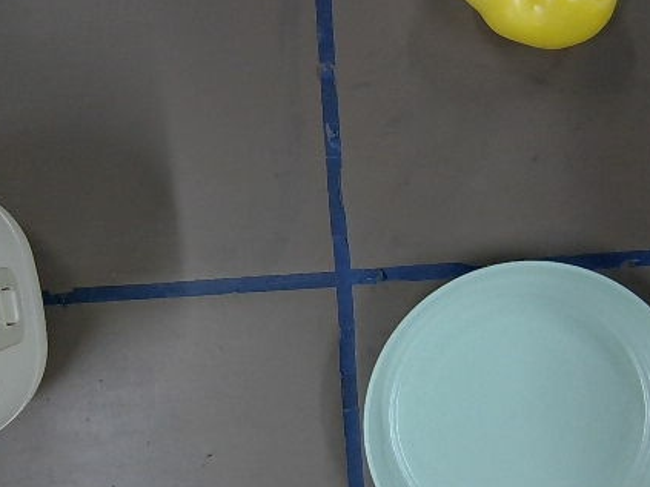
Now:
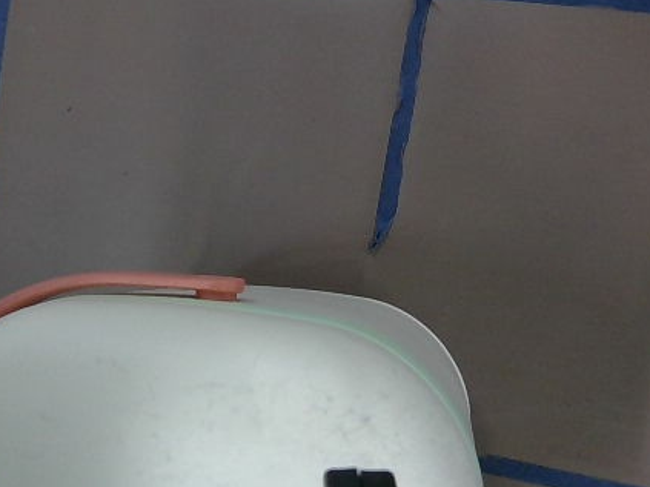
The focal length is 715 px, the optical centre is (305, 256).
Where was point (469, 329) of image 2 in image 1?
[36, 195]
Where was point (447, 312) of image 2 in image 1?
[17, 186]
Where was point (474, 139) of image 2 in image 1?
[3, 45]
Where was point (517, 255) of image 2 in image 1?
[57, 129]
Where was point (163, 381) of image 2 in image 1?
out of view
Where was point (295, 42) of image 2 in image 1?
out of view
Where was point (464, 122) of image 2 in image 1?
out of view
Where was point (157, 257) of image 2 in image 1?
out of view
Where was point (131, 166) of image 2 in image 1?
out of view
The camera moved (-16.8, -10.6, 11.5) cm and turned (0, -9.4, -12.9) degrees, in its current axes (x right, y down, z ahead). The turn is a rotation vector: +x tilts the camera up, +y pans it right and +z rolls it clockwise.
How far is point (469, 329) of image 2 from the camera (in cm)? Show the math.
Same point in image 1: (36, 195)
Lens distortion: small
Without the rotation = (36, 195) rotated by (0, 9.4, 12.9) degrees = (181, 155)
Parallax in x = 181 - 469 = -288 px
Pixels from centre = 181 - 305 = -124 px
Depth = (focal length * move right - pixels from centre * move ahead) / parallax = (715 * (-16.8) - (-124) * 11.5) / (-288) = (-12012 - (-1426)) / (-288) = -10586 / (-288) = 36.8 cm
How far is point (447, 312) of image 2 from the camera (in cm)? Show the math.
Same point in image 1: (17, 186)
Lens distortion: small
Without the rotation = (17, 186) rotated by (0, 9.4, 12.9) degrees = (166, 143)
Parallax in x = 166 - 447 = -281 px
Pixels from centre = 166 - 305 = -139 px
Depth = (focal length * move right - pixels from centre * move ahead) / parallax = (715 * (-16.8) - (-139) * 11.5) / (-281) = (-12012 - (-1598.5)) / (-281) = -10413.5 / (-281) = 37.1 cm
